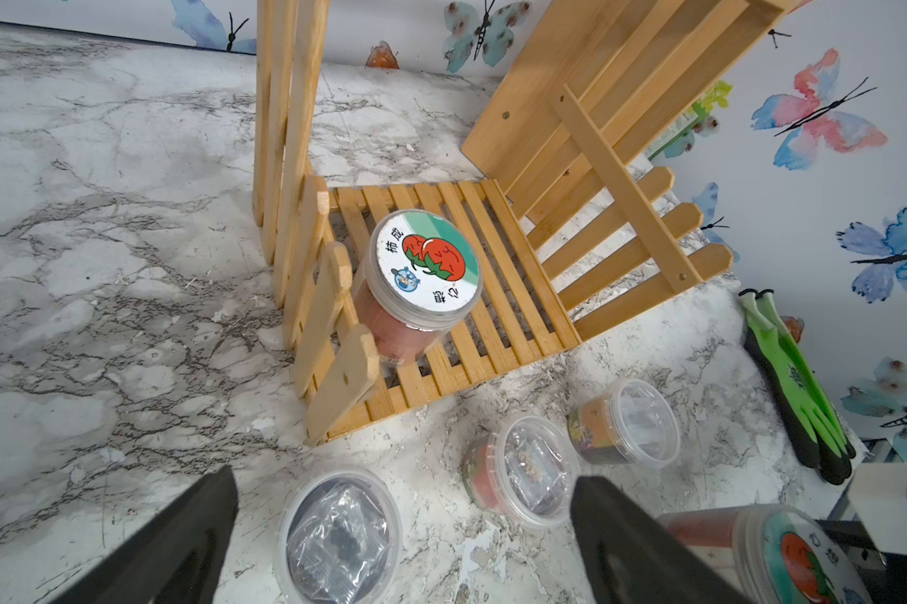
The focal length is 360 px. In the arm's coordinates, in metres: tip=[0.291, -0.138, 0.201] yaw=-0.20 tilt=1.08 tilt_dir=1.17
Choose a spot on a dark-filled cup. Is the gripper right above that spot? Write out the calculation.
Dark-filled cup: pixel (339, 535)
Where the gripper would land: (321, 517)
Offset right in the picture: about 0.011 m
Offset up in the picture: about -0.008 m
Picture right, in the arm's axes = (cos(yaw), sin(yaw)) = (cos(-0.20), sin(-0.20)) = (0.980, -0.199)
Picture up, in the arm's axes = (-sin(yaw), cos(yaw)) = (0.199, 0.980)
Move = offset right * picture right + offset up * picture up = 0.011 * (0.980, -0.199) + (-0.008) * (0.199, 0.980) = (0.009, -0.010) m
Target = tip + move = (0.291, -0.138) + (0.009, -0.010) = (0.300, -0.148) m
Length of the move = sqrt(0.009^2 + (-0.010)^2) = 0.013 m
Lined up (within 0.02 m)? 0.013 < 0.02, so yes
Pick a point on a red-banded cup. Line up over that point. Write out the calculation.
Red-banded cup: pixel (518, 472)
Where the gripper would land: (321, 517)
Offset right in the picture: about 0.131 m
Offset up in the picture: about 0.025 m
Picture right, in the arm's axes = (cos(yaw), sin(yaw)) = (cos(-0.20), sin(-0.20)) = (0.980, -0.199)
Picture up, in the arm's axes = (-sin(yaw), cos(yaw)) = (0.199, 0.980)
Move = offset right * picture right + offset up * picture up = 0.131 * (0.980, -0.199) + 0.025 * (0.199, 0.980) = (0.133, -0.002) m
Target = tip + move = (0.291, -0.138) + (0.133, -0.002) = (0.424, -0.140) m
Length of the move = sqrt(0.133^2 + (-0.002)^2) = 0.133 m
Already lined up (within 0.02 m)? 0.133 >= 0.02, so no
